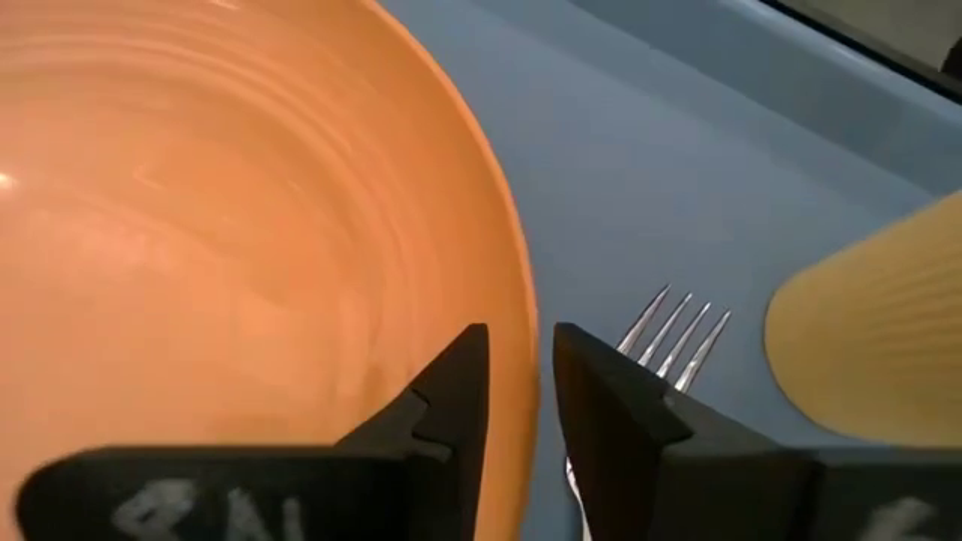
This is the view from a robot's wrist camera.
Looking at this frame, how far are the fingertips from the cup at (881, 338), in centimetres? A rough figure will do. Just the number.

9

